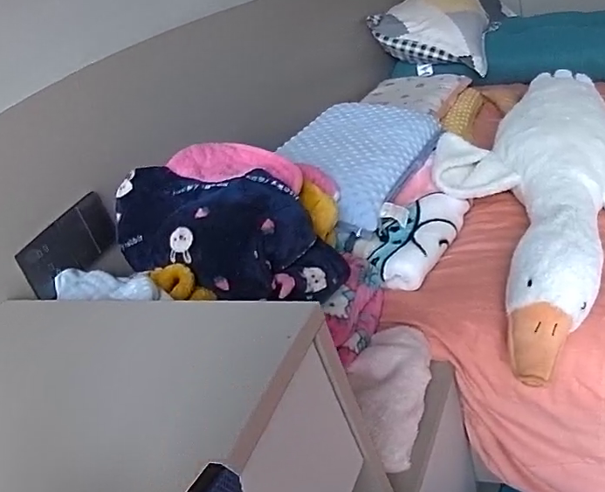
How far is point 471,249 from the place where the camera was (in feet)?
2.871

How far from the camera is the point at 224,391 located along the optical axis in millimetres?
351

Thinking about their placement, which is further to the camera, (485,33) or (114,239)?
(485,33)

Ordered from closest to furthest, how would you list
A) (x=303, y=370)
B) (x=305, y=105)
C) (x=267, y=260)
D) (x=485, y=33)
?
(x=303, y=370) < (x=267, y=260) < (x=305, y=105) < (x=485, y=33)

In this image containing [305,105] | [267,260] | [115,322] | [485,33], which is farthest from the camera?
[485,33]

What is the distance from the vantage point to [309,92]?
54.64 inches

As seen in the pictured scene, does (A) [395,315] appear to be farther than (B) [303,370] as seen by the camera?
Yes

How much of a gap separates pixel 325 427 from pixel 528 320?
0.369 metres

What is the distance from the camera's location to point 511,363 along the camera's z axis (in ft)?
2.105

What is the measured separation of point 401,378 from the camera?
687 mm

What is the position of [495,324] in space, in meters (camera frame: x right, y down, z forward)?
(0.271, 0.110, 0.718)

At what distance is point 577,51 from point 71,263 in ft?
5.178

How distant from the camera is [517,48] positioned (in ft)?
5.311

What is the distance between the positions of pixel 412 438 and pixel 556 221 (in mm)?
383

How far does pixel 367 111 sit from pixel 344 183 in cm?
33.0

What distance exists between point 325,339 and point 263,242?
0.245 metres

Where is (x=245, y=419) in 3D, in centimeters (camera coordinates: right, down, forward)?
(-3.8, 10.5, 32.2)

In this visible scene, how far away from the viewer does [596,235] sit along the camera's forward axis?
2.323ft

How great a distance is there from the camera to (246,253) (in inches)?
24.94

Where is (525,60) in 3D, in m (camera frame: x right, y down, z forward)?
(0.697, -0.635, 1.596)

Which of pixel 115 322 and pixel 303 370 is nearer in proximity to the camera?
pixel 303 370

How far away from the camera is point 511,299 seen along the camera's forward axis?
2.250 ft

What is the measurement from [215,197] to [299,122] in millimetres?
702
